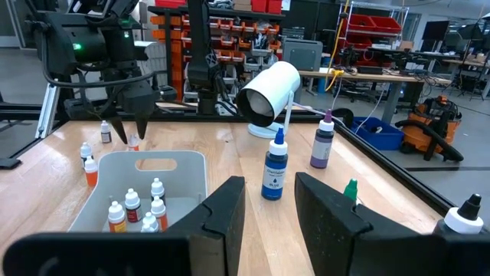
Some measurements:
Rotating the image by a full turn, which half holds the orange bottle at (90,165), left or right? Left.
From the camera's view, the space between the blue bottle at (276,156) and the white cap at (116,211) lies on which side of the blue bottle at (276,156), right or left? Left.
If we cropped this photo down to only its left half, would the purple bottle at (324,136) still be in it? No.
Would the left-right distance between the blue bottle at (276,156) and the orange bottle at (90,165) start shrinking if the blue bottle at (276,156) rolled toward the right of the picture? No.
To touch the purple bottle at (324,136) and then the white cap at (116,211), should the gripper travel to the right or left? Left.
If a depth cutoff kept only the closer of the purple bottle at (324,136) and the white cap at (116,211), would the purple bottle at (324,136) be cut out? Yes.
